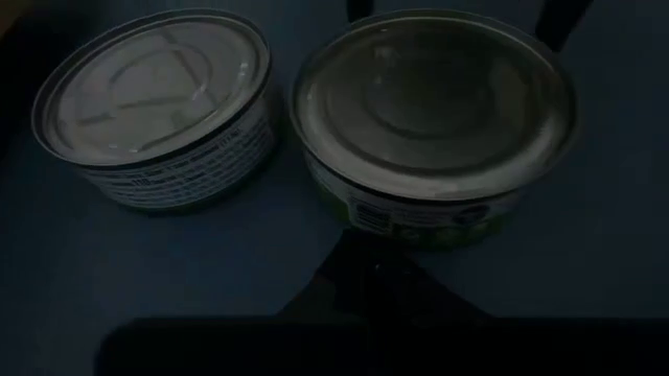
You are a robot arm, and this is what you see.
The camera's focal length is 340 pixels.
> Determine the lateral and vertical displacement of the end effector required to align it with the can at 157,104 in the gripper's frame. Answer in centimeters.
left 7.1 cm; up 4.4 cm
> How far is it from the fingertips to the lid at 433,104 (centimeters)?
4.9 cm
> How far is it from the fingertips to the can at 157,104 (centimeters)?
8.5 cm
